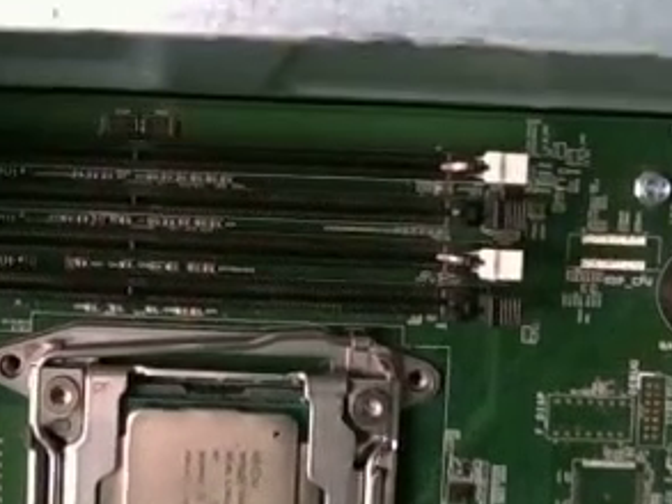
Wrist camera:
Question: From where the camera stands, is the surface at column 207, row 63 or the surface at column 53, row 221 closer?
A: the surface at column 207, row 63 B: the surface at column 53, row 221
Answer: A

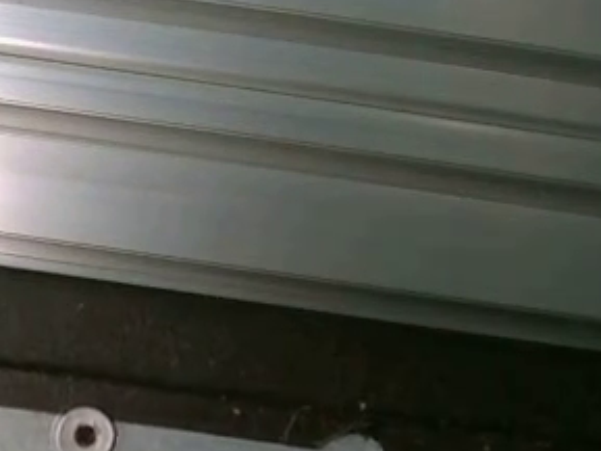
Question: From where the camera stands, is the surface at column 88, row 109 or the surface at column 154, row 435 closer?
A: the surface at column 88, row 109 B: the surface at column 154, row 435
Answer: B

